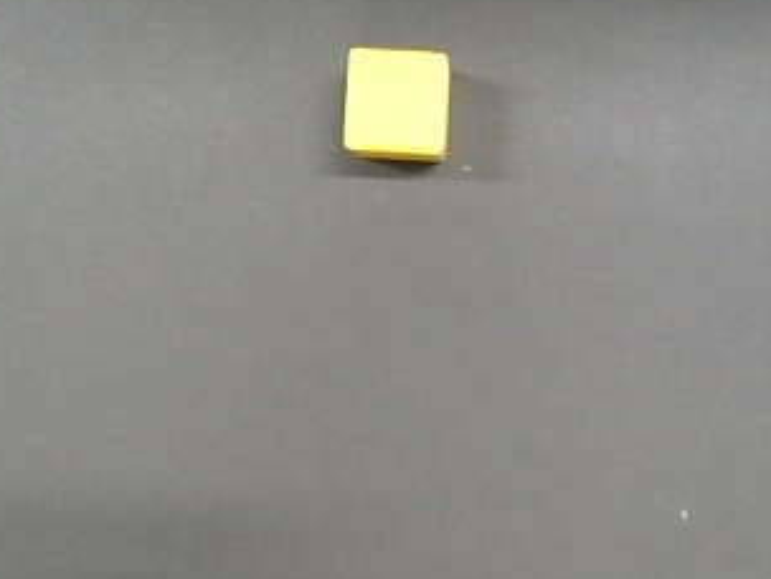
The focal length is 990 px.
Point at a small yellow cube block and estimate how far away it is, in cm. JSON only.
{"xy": [396, 97], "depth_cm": 48.9}
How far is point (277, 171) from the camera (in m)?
0.547
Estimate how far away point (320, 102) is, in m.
0.539
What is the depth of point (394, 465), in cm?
57.3
